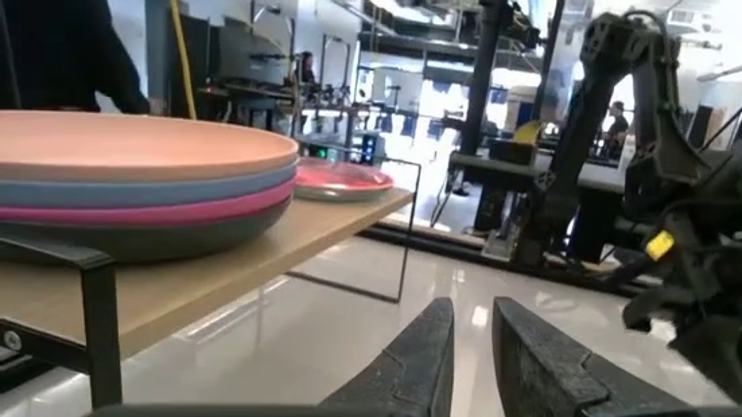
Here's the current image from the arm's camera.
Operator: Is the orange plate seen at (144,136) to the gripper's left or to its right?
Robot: Left.
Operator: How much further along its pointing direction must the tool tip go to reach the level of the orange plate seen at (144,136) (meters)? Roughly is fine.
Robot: 0.20 meters.
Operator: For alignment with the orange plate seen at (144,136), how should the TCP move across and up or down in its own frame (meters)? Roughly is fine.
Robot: Left 0.20 meters and up 0.03 meters.
